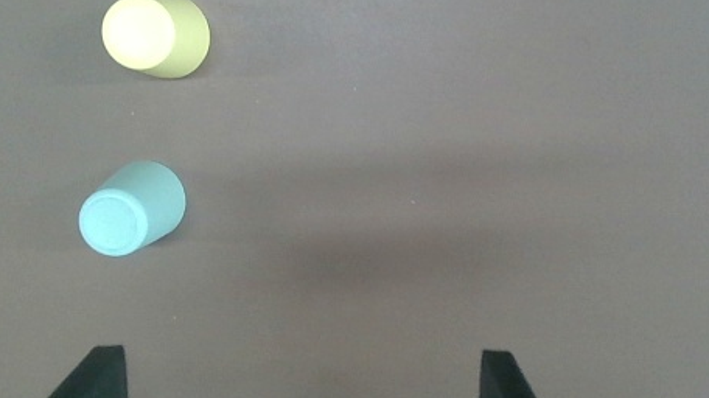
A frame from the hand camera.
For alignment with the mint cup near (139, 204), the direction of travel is left.
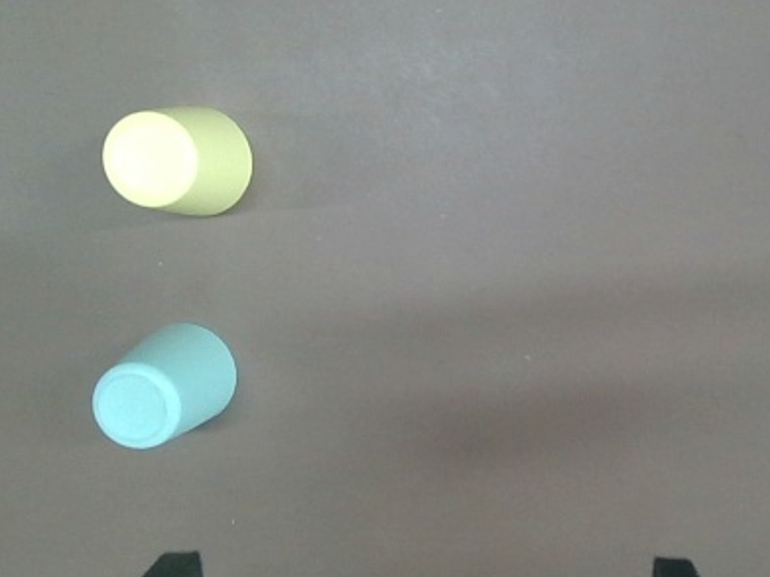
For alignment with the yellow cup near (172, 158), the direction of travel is left.
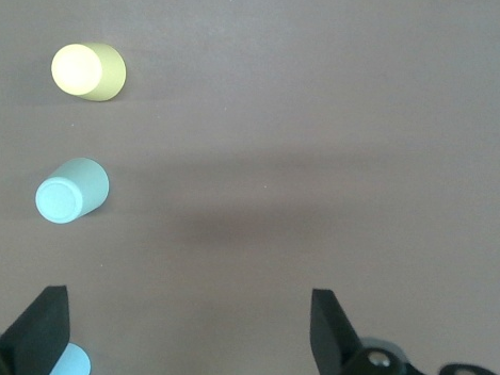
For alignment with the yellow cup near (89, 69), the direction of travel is left.
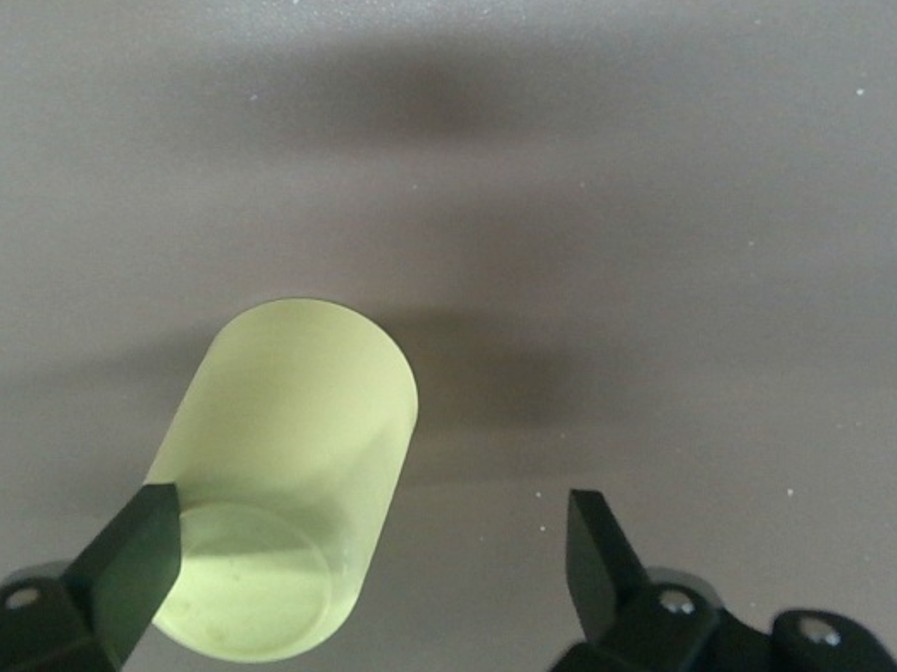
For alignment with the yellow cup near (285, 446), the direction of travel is left.
